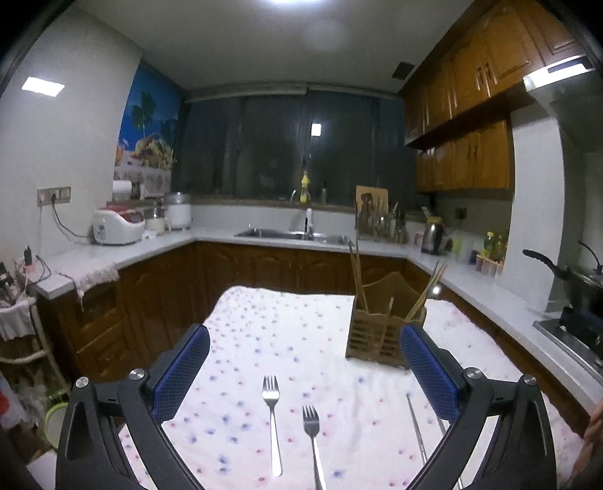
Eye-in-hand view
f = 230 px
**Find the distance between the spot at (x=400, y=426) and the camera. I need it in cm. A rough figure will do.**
26 cm

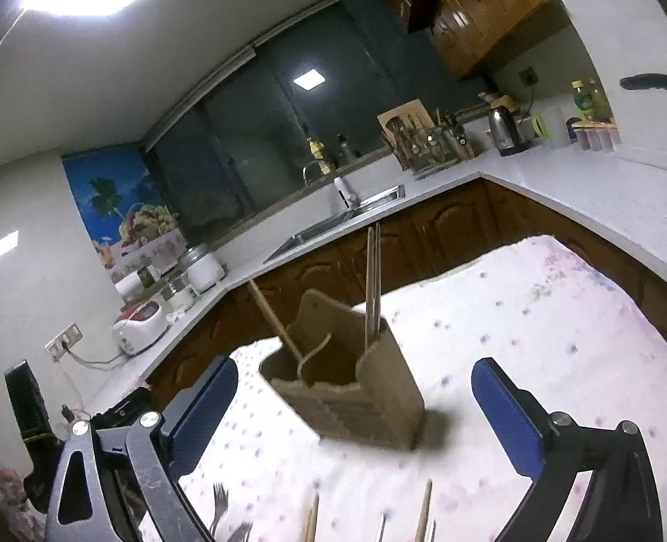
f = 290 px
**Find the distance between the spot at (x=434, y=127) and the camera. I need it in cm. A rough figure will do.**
132 cm

